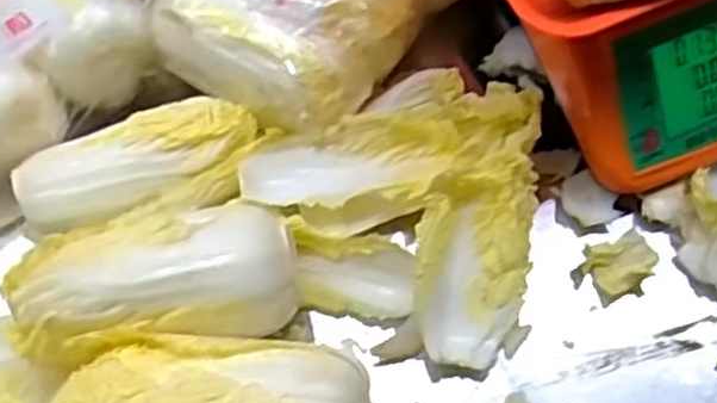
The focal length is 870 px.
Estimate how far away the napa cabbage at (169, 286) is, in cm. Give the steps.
Edge pixels: (7, 304), (295, 254)
Actual span ≈ 14.4 cm
Apparent span = √((295 − 7)² + (304 − 254)²) = 292 px
Depth = focal length × actual span ÷ apparent span = 870 × 14.4 ÷ 292 = 42.9 cm
